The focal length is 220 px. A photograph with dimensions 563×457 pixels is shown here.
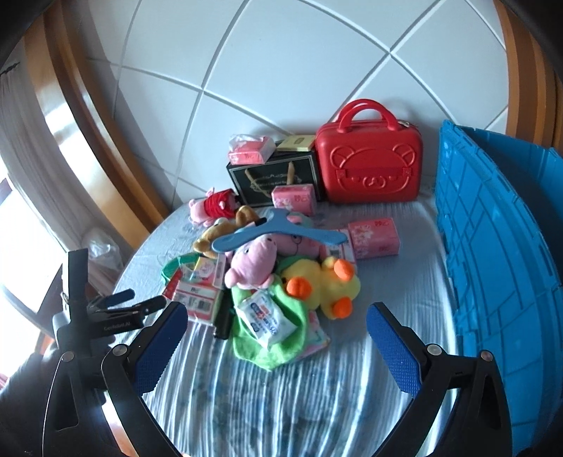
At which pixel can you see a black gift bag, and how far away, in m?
[274, 179], 0.642 m

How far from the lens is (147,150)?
77.3 centimetres

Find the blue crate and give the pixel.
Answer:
(493, 253)

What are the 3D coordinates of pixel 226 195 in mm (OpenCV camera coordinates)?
(-174, -152, 703)

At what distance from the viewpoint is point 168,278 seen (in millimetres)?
584

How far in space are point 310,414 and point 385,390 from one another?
0.466 feet

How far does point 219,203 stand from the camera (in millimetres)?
692

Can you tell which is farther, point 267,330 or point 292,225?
point 292,225

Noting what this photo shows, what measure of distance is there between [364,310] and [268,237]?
248mm

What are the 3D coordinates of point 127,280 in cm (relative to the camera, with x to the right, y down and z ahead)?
(-58.7, 15.2, 70.1)

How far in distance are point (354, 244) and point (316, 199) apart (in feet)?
0.72

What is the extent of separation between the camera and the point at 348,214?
613mm

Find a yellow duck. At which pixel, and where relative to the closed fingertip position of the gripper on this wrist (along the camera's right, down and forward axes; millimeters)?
(322,285), offset (81, 46, 275)

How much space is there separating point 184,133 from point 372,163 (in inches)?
25.78

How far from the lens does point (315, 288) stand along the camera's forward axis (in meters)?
0.40

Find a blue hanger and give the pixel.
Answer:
[278,228]

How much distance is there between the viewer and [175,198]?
3.161ft

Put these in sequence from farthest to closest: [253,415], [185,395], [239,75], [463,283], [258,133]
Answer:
[258,133]
[239,75]
[185,395]
[253,415]
[463,283]

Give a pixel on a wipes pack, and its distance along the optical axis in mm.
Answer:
(266, 316), 389 mm

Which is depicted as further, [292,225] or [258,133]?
[258,133]

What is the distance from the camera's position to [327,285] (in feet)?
1.32

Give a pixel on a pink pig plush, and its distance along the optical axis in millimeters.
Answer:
(252, 265), 388 millimeters

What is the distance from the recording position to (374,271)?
47.0cm
